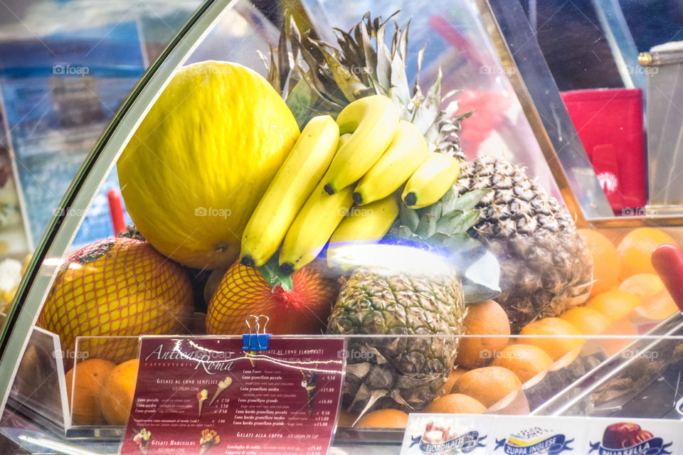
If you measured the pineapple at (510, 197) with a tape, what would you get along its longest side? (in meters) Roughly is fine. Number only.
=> 0.36
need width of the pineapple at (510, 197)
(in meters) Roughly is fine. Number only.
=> 0.13
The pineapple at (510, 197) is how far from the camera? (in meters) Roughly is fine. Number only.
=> 0.68
